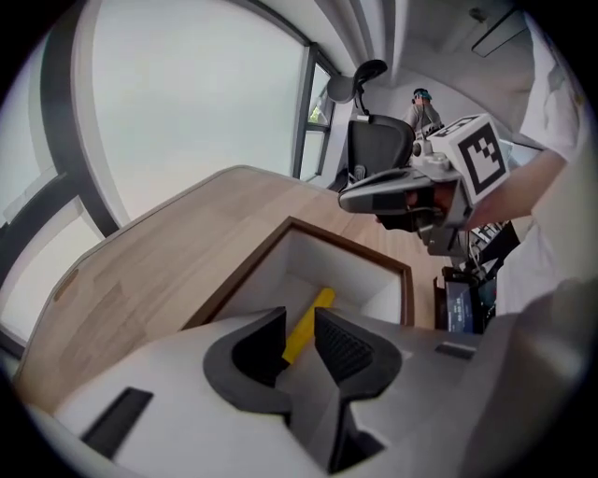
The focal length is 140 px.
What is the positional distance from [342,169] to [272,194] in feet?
7.72

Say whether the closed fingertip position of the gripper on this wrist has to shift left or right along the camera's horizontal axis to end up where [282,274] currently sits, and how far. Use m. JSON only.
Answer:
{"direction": "left", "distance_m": 0.029}

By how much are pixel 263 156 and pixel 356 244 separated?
1.28 m

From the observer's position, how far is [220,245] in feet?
0.73

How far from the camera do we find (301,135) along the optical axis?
4.348 feet

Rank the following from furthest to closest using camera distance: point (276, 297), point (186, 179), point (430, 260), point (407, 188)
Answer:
point (186, 179)
point (430, 260)
point (276, 297)
point (407, 188)

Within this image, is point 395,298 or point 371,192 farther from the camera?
point 371,192

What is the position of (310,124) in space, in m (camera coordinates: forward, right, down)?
(1.400, 0.139, -1.354)

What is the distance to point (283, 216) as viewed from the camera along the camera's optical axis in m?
0.30

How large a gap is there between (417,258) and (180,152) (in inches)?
41.00

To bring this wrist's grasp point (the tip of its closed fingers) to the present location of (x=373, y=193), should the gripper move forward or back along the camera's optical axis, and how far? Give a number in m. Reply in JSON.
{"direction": "forward", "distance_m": 0.029}

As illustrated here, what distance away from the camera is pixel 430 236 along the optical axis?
13.8cm

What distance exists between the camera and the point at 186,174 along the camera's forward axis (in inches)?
24.62

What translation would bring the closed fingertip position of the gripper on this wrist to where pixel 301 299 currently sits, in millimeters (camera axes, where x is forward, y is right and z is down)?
(62, -5, 24)

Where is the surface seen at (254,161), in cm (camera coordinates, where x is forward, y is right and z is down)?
(105.8, -36.8, -64.7)

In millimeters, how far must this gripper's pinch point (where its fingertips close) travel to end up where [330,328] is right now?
35

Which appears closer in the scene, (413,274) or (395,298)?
(395,298)

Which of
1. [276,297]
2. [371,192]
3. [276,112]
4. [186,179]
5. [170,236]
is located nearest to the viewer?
[371,192]

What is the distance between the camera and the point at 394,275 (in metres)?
0.12

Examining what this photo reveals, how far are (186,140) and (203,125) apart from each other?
12.9 centimetres

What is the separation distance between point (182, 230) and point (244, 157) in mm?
951

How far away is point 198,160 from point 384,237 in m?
0.96

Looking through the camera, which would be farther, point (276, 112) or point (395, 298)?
point (276, 112)

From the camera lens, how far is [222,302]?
79mm

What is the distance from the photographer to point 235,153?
86.1 centimetres

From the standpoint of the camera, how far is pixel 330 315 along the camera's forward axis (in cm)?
8.5

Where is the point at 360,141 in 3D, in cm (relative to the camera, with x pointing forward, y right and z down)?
(68.1, 35.2, -56.2)
